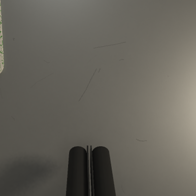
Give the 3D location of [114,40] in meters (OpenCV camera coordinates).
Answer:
(0.011, -0.039, 0.171)

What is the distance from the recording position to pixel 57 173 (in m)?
0.148

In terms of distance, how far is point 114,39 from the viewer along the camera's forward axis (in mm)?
171

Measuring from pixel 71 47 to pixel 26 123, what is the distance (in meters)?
0.058

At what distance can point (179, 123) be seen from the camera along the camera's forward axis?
0.164m

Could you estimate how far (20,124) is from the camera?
0.496ft

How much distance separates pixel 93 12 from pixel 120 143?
0.092m

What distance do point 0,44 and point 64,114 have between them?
0.206 feet

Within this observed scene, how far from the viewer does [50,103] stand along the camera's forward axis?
156 millimetres

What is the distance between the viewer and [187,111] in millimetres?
167

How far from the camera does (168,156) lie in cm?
15.9

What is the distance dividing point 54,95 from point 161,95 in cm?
7.0

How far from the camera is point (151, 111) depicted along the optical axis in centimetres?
16.4

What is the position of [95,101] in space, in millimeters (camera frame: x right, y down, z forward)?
(-2, 2, 160)

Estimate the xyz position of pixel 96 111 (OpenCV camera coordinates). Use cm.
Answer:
(-0.1, 0.9, 15.9)

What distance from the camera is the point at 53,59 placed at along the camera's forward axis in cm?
16.3
